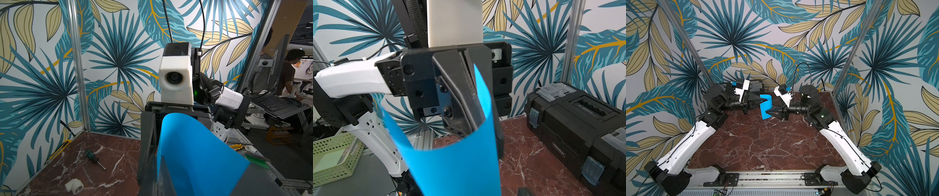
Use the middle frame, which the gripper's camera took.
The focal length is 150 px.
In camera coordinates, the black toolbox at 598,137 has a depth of 40.0 cm.
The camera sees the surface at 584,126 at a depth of 44.0 cm.
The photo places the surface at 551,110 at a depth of 53.1 cm.
